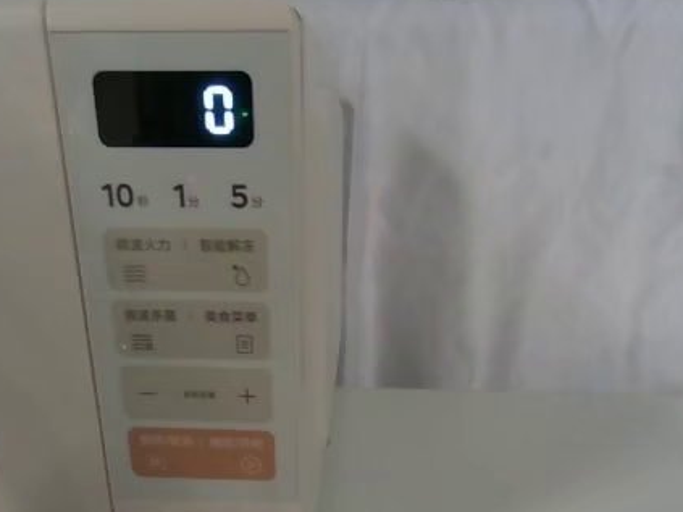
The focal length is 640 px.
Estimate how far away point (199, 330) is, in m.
0.237
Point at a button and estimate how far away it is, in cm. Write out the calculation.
Pixel: (157, 393)
Endpoints: (123, 394), (270, 394)
Size in the image = 270 - 123 = 147 px
Actual size ≈ 5.8 cm
Distance from the camera = focal length * actual size / size in the image = 640 * 5.8 / 147 = 25.3 cm
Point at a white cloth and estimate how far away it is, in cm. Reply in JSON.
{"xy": [603, 191], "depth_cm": 54.1}
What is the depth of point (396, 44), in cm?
50.1
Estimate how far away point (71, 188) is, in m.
0.220
